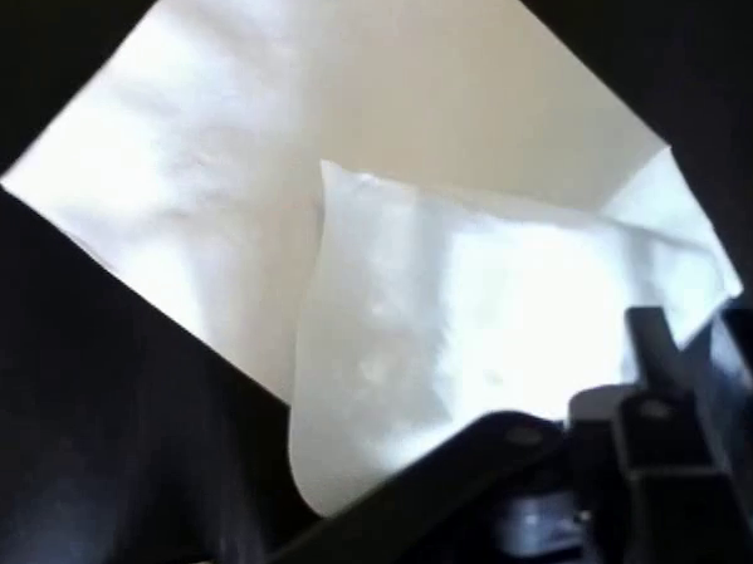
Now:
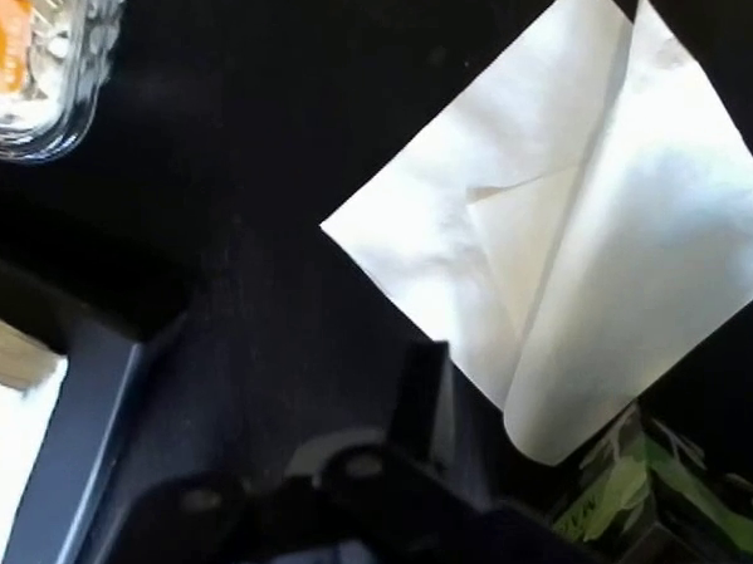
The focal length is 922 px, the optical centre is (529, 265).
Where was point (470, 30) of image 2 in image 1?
out of view
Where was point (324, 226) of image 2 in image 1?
[6, 182]
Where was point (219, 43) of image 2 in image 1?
out of view
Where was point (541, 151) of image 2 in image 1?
[295, 65]
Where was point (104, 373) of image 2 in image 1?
out of view
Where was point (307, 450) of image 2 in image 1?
[1, 484]
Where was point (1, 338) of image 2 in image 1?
out of view
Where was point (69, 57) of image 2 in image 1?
out of view
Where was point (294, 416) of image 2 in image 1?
out of view
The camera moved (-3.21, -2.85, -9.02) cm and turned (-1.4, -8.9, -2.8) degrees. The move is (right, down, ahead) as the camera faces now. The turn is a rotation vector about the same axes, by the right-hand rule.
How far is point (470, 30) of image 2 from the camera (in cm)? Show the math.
In image 1: out of view, so can't triangulate
Depth by eye ~ 40.3 cm
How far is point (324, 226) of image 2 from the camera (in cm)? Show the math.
In image 1: (6, 182)
Lens distortion: small
Corrected for the turn = (6, 182) rotated by (1.4, 8.9, 2.8) degrees = (185, 145)
Disparity in x = 185 - 324 = -139 px
Pixels from centre = 185 - 529 = -344 px
Depth = (focal length * move right - pixels from centre * move ahead) / disparity = (922 * (-3.21) - (-344) * (-9.02)) / (-139) = (-2959.62 - 3102.88) / (-139) = -6062.5 / (-139) = 43.6 cm
